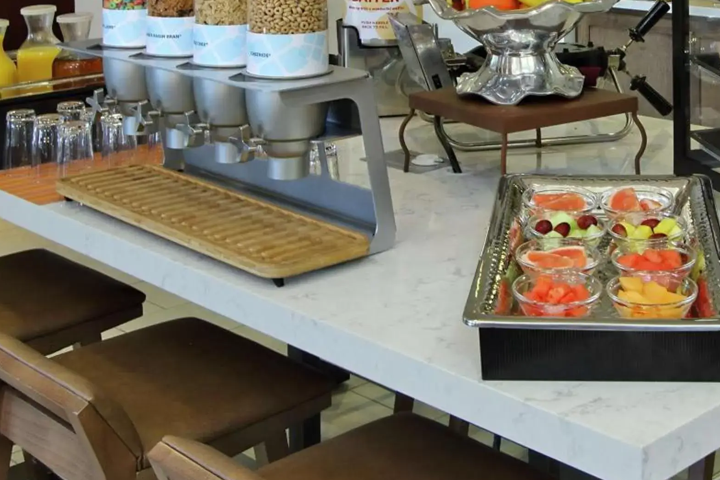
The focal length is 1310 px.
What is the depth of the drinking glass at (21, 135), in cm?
241.6
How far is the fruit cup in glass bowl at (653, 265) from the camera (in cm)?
156.1
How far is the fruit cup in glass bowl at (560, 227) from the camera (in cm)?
175.7
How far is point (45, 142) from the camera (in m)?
2.426
